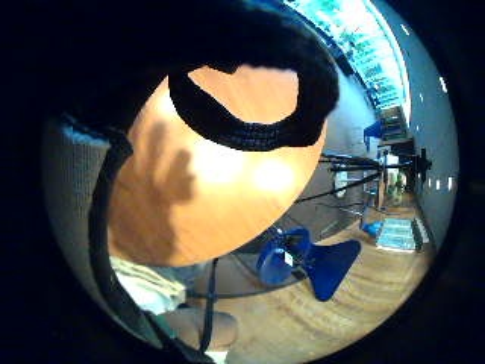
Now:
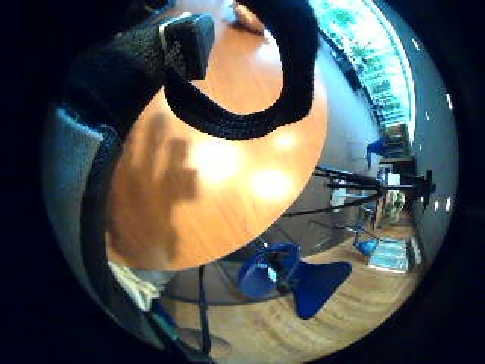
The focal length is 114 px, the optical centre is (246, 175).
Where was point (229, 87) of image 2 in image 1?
[249, 91]
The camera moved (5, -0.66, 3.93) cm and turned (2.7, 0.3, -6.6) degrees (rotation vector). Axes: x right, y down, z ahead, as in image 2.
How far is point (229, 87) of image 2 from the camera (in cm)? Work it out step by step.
Match in image 1: (249, 91)
Lens distortion: too large to triangulate
Estimated depth ~ 15.8 cm
